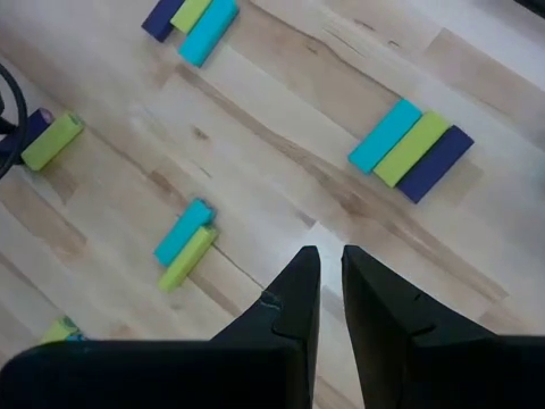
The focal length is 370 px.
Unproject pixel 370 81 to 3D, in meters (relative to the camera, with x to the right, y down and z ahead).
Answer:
(0.096, -0.120, 0.350)

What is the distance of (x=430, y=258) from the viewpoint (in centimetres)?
33.4

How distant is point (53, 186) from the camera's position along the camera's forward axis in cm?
44.7

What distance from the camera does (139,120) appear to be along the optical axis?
418mm

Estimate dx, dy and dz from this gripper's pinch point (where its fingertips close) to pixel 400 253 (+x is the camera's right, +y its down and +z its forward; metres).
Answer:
(0.102, 0.029, 0.233)

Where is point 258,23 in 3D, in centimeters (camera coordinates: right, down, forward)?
(-1.4, -18.8, 38.2)

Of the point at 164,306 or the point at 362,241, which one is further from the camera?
the point at 164,306

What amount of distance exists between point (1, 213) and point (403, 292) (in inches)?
20.75

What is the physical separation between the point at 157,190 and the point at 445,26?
0.33 m

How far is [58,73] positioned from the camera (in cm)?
44.8

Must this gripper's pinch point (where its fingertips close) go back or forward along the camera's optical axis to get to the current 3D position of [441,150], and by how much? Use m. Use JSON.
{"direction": "forward", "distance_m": 0.211}

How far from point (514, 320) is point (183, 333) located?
12.77 inches

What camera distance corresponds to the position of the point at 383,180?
1.103 feet

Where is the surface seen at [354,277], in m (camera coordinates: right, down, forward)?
(0.020, 0.018, 0.089)

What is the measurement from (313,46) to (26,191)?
0.37 m

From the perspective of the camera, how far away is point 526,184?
0.31 m

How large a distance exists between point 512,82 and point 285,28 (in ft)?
0.73

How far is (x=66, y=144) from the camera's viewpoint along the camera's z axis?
441mm

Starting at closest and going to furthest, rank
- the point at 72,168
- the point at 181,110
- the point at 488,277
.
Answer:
the point at 488,277 → the point at 181,110 → the point at 72,168

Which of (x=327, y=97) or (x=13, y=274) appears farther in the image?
(x=13, y=274)

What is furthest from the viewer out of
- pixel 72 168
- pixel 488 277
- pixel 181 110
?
pixel 72 168

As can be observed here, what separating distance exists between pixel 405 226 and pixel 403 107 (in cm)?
11.1

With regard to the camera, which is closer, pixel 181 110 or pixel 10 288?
pixel 181 110

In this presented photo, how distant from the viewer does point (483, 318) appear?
0.32 m

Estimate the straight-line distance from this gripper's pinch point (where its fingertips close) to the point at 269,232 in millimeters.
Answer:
269

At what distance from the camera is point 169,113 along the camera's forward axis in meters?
0.41

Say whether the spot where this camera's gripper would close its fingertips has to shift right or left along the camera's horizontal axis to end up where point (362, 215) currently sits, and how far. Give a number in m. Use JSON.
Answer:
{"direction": "right", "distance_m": 0.068}
